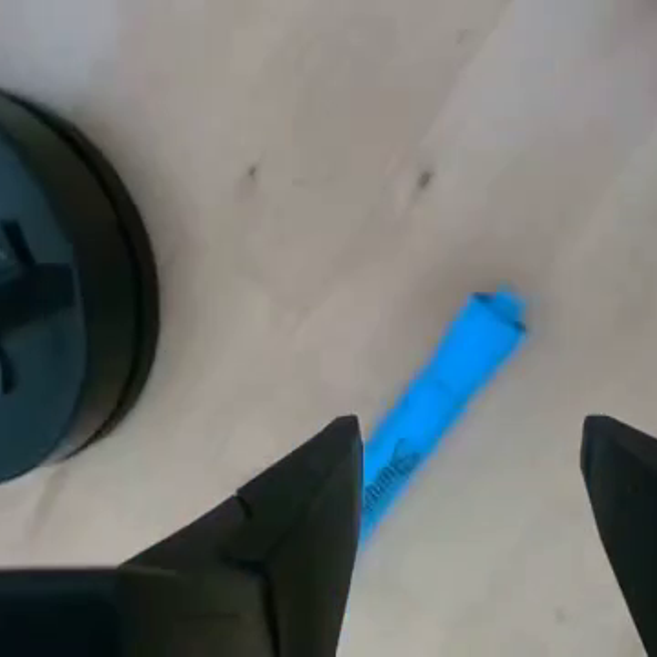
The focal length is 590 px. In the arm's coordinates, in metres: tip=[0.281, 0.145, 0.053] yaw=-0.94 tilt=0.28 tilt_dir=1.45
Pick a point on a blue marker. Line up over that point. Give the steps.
Blue marker: at (442, 398)
Where the gripper would land: (490, 377)
Offset right in the image ≈ -0.013 m
Offset up in the image ≈ -0.006 m
Image right, in the arm's axes = (cos(yaw), sin(yaw)) = (cos(-0.94), sin(-0.94)) = (0.590, -0.808)
Image up, in the arm's axes = (-sin(yaw), cos(yaw)) = (0.808, 0.590)
Move = offset right × image right + offset up × image up = -0.013 × (0.590, -0.808) + (-0.006) × (0.808, 0.590) = (-0.013, 0.007) m
Target = tip + move = (0.281, 0.145) + (-0.013, 0.007) = (0.268, 0.152) m
Length of the move = √((-0.013)² + 0.007²) = 0.015 m
Lined up to begin with (within 0.02 m)? 0.015 < 0.02, so yes
